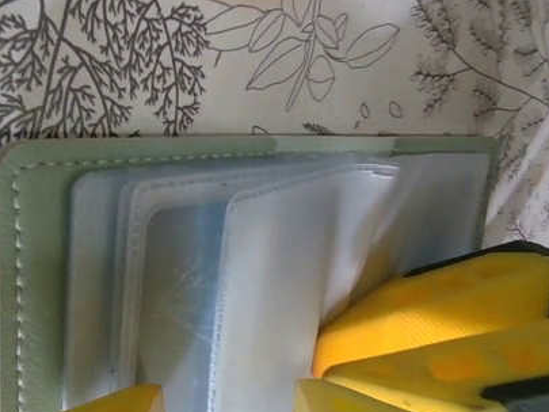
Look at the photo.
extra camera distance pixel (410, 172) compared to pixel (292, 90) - 4 centimetres.
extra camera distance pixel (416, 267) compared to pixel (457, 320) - 3 centimetres.
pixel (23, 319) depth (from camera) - 8 centimetres.
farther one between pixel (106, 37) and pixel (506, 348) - Pixel (506, 348).
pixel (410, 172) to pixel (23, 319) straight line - 11 centimetres.
